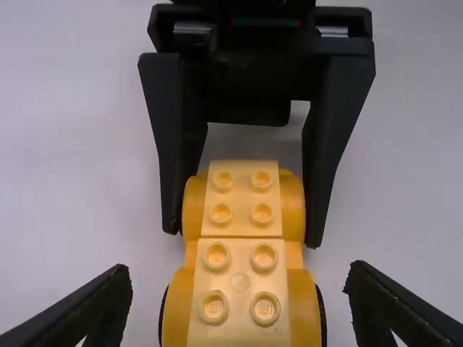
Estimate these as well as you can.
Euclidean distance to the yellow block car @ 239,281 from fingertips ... 0.002 m
